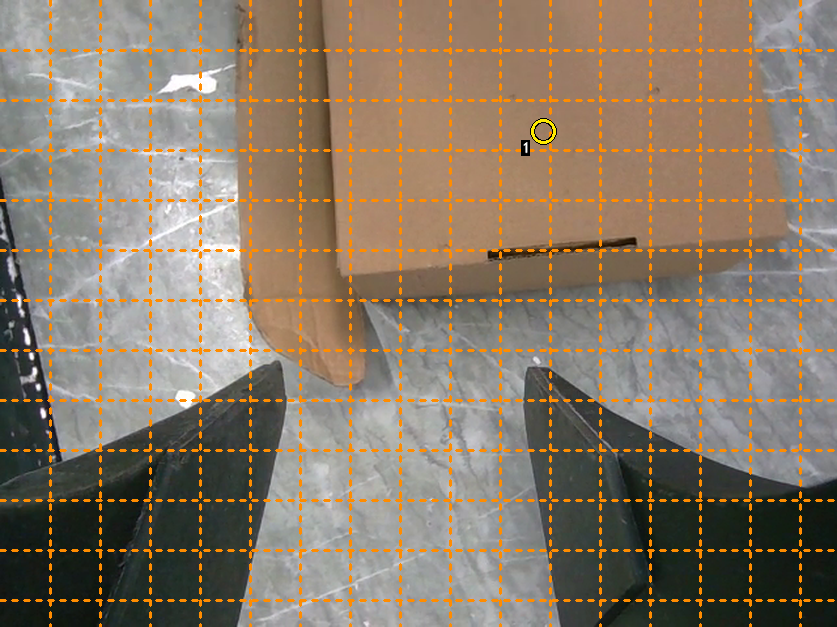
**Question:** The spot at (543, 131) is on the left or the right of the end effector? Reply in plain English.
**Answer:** I'd say right.

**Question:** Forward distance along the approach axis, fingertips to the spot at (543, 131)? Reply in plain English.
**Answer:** It's 127 millimeters.

